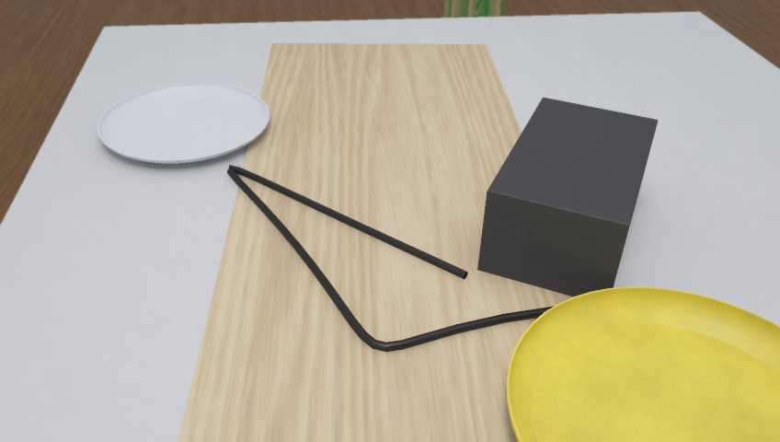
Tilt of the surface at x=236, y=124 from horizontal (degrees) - 0 deg
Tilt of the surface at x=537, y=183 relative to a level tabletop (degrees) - 0 deg
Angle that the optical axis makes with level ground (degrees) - 35 deg
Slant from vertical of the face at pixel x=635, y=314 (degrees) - 56 deg
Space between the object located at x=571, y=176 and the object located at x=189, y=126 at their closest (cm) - 20.8 centimeters
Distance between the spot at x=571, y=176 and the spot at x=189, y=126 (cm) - 32.5 centimeters
